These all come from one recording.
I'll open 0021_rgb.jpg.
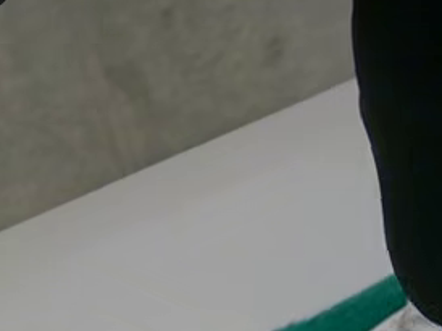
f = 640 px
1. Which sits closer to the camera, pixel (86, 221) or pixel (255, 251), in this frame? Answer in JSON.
{"value": "pixel (255, 251)"}
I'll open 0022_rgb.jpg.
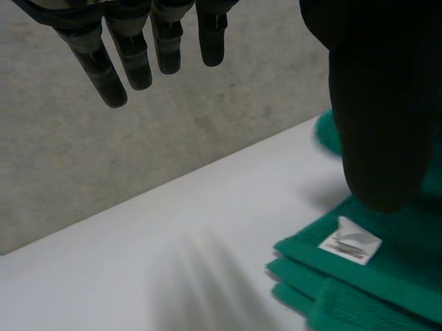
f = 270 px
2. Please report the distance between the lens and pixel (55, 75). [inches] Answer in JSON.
{"value_in": 22.3}
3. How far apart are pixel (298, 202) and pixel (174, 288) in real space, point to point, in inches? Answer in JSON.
{"value_in": 8.3}
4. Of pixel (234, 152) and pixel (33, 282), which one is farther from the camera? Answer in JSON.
{"value": "pixel (234, 152)"}
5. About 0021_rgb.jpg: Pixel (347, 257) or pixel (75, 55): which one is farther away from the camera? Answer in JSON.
{"value": "pixel (75, 55)"}
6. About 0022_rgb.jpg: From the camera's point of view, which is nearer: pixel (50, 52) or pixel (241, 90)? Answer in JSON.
{"value": "pixel (50, 52)"}
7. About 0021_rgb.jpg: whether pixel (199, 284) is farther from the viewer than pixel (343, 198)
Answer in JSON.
{"value": false}
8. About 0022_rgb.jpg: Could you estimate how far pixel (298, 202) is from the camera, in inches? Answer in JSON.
{"value_in": 15.9}
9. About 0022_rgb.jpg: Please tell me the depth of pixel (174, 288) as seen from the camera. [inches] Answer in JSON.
{"value_in": 12.2}
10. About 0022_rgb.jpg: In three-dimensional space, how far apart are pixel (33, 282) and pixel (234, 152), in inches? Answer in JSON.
{"value_in": 20.0}
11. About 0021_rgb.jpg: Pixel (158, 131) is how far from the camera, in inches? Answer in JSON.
{"value_in": 29.1}
